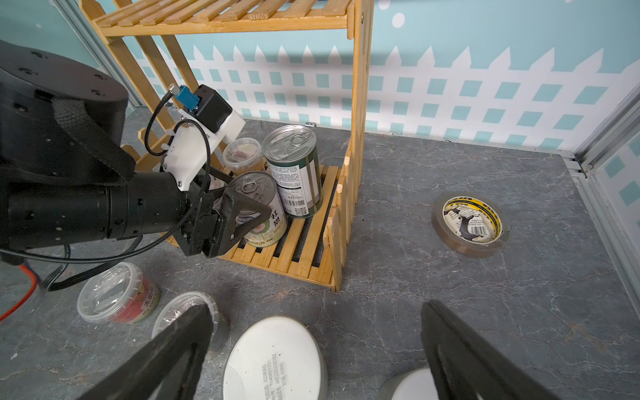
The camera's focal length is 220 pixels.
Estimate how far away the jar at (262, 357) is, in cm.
19.7
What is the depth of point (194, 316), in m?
0.085
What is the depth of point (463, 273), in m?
0.319
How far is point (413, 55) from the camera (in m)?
0.437
